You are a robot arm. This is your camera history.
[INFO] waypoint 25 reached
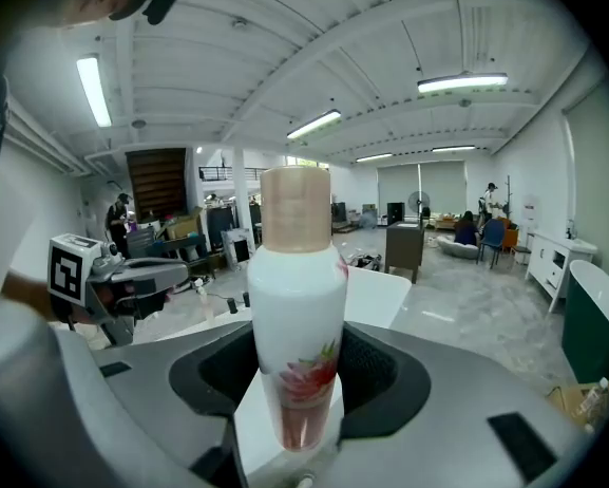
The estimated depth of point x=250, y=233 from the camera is 3.4 m.
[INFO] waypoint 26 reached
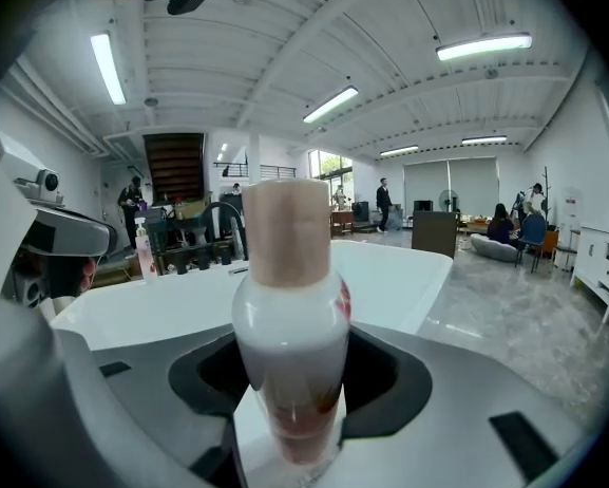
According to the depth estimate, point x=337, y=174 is 6.0 m from the camera.
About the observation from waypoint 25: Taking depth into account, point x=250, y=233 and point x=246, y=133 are 2.2 m apart.
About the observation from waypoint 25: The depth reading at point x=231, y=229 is 3.1 m.
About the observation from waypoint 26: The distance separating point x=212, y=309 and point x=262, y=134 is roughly 3.8 m.
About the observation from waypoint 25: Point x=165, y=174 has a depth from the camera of 2.8 m.
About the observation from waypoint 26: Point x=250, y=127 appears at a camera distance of 2.9 m.
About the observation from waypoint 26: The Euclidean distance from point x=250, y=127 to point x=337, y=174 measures 3.9 m.
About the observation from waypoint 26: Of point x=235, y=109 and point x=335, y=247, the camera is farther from point x=235, y=109.
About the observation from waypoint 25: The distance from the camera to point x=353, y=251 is 3.6 m.
